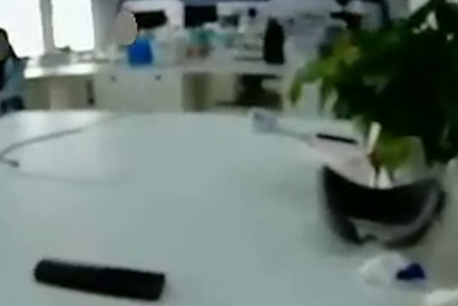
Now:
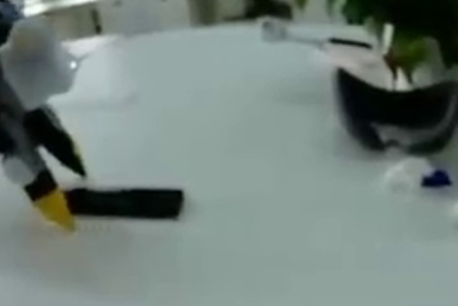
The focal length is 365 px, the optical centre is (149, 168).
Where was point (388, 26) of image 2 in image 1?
[375, 125]
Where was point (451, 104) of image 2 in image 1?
[430, 201]
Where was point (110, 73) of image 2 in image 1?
[100, 151]
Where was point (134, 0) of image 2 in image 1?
[130, 78]
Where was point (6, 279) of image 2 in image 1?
out of view
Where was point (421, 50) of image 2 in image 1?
[404, 149]
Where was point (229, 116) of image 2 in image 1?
[213, 204]
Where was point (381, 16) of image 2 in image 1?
[369, 115]
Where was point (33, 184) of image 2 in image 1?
moved
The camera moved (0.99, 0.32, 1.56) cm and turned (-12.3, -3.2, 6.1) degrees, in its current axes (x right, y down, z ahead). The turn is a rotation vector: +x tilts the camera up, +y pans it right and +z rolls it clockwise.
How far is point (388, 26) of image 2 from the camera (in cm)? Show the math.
In image 1: (375, 125)
Lens distortion: too large to triangulate
Depth ≈ 36.3 cm
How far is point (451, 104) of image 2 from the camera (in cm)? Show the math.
In image 1: (430, 201)
Lens distortion: too large to triangulate
Depth ≈ 31.1 cm
